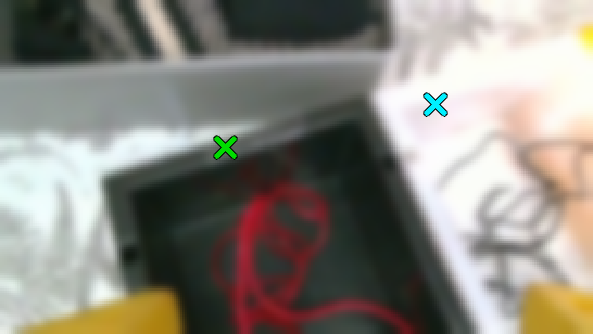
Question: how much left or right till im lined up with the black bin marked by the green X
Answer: 0.051 meters to the left

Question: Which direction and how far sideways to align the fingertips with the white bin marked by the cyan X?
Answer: 0.044 meters to the right

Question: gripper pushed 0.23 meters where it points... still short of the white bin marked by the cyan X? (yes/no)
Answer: No

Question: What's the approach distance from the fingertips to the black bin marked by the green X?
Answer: About 0.112 meters

